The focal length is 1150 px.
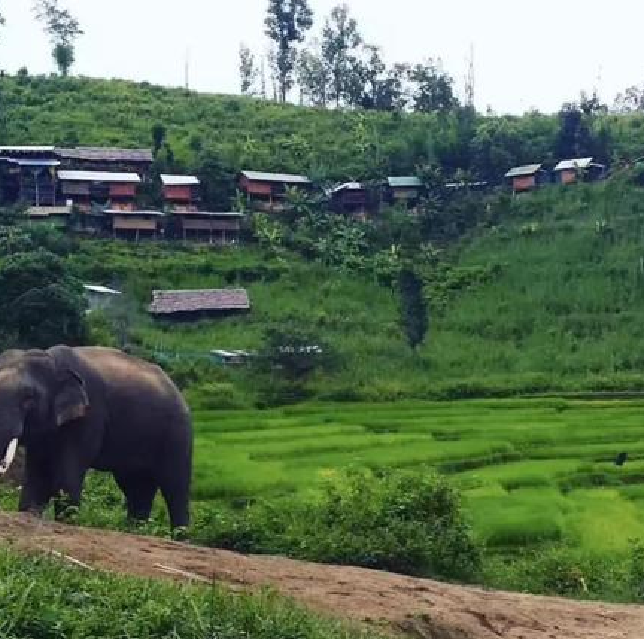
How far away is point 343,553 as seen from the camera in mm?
13990

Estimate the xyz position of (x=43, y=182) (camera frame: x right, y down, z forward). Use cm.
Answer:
(-1489, -736, 6199)

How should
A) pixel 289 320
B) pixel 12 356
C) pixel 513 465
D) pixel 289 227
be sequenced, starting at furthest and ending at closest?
pixel 289 227, pixel 289 320, pixel 513 465, pixel 12 356

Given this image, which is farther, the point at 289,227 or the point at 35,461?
the point at 289,227

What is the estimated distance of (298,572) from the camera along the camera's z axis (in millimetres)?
10273

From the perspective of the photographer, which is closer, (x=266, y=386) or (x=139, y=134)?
(x=266, y=386)

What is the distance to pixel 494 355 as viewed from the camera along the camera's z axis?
4447 centimetres

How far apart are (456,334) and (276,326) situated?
10.1 metres

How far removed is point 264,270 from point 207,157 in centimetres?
1418

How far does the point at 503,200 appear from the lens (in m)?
67.1

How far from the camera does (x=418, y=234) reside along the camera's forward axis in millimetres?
63568

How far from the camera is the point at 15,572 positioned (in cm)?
579

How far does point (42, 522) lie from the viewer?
10.2 metres

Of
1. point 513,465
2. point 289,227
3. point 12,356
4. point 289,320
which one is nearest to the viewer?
point 12,356

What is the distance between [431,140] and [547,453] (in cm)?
4708

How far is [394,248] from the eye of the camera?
59873 mm

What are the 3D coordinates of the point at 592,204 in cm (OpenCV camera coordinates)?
(1540, -653, 6473)

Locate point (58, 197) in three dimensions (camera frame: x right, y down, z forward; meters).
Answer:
(-14.06, -6.55, 61.86)

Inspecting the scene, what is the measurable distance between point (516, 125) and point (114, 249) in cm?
3394

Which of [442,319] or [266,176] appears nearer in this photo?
[442,319]

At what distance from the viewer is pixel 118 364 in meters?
15.3

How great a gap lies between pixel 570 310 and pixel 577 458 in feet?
78.0

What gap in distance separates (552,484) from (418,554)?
1156 centimetres
